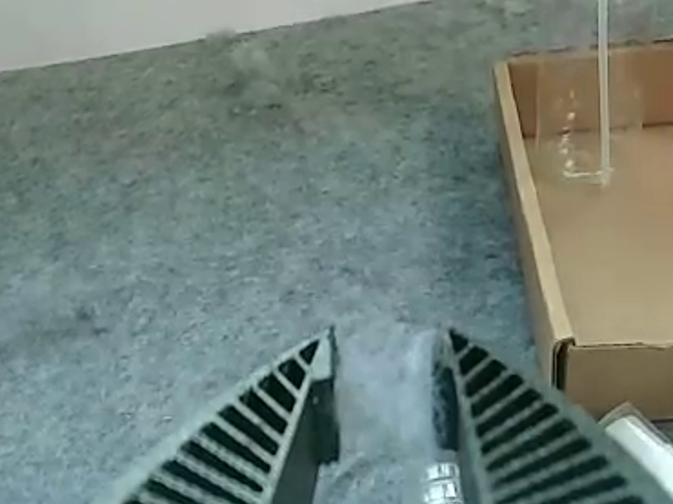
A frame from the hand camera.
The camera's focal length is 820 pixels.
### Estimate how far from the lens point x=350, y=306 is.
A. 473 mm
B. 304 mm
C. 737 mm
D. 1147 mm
B

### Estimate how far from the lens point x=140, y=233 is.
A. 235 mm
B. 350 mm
B

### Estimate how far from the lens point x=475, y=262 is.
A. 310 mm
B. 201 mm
A

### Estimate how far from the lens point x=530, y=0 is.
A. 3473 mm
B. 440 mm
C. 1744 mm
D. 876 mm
B

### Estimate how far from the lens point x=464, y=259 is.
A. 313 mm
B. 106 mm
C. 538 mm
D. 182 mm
A

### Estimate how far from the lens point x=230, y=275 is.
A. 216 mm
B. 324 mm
B

